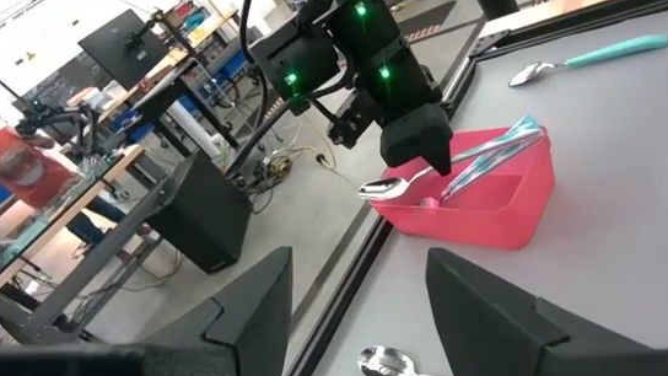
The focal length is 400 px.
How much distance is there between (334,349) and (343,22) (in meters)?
0.342

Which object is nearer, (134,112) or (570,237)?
(570,237)

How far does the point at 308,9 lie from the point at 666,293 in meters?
0.361

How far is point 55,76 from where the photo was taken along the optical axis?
4.261 m

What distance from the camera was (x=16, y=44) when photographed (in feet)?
13.592

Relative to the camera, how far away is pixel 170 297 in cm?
263.5

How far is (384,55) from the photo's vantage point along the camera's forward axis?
367mm

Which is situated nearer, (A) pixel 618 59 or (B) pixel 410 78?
(B) pixel 410 78

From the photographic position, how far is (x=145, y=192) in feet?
10.098

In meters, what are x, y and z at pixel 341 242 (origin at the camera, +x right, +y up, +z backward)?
(0.040, -0.286, -2.086)

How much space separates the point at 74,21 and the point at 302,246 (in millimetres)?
4143

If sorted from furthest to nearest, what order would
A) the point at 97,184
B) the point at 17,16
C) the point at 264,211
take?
the point at 17,16
the point at 264,211
the point at 97,184

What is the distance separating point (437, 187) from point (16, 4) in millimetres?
5334

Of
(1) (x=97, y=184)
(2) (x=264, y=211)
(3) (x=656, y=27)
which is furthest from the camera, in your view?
(2) (x=264, y=211)

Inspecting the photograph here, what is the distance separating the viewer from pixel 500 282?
0.083 m

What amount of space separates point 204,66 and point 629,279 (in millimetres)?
3375

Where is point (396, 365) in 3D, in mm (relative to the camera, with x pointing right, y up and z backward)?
(59, -168, -375)

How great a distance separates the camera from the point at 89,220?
268.7 centimetres

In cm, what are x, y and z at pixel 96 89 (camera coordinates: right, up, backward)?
(-273.8, 113.9, -450.0)

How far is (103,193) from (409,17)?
3159 millimetres

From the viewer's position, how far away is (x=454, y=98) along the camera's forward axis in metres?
0.666

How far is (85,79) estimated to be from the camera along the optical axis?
4460 millimetres

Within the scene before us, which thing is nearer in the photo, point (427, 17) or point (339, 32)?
point (339, 32)
